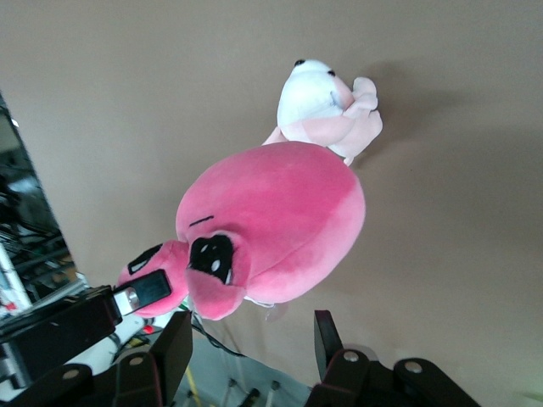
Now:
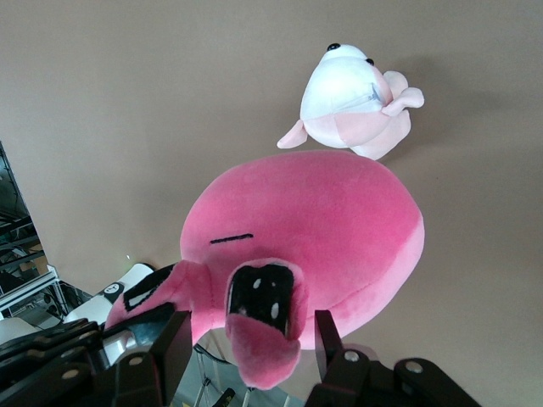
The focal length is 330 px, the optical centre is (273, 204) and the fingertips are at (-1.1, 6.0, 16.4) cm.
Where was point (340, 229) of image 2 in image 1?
[276, 204]
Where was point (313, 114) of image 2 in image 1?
[285, 121]
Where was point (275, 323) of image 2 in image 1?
[215, 273]
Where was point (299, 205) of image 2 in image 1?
[246, 189]
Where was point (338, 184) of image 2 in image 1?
[276, 169]
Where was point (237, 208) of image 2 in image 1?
[204, 197]
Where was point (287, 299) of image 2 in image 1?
[228, 258]
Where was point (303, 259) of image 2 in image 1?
[247, 229]
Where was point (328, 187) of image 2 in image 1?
[268, 173]
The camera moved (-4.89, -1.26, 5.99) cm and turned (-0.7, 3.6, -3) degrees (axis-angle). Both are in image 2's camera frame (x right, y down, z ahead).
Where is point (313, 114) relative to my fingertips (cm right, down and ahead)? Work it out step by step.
In image 1: (285, 121)
Lens distortion: small
Corrected for the turn = (285, 121) rotated by (0.7, -3.6, 3) degrees = (269, 117)
Parallax in x = 269 - 313 = -44 px
Pixels from centre = 269 - 273 = -4 px
Depth = (focal length * move right - pixels from centre * move ahead) / parallax = (330 * (-4.89) - (-4) * 5.99) / (-44) = (-1613.7 - (-23.96)) / (-44) = -1589.74 / (-44) = 36.1 cm
Right of the camera: about 4.4 cm
Down from the camera: about -10.0 cm
Offset = (right, down, depth) - fingertips = (4.4, -10.0, 36.1) - (-1.1, 6.0, 16.4) = (5.5, -16.0, 19.7) cm
Between the fingers? no
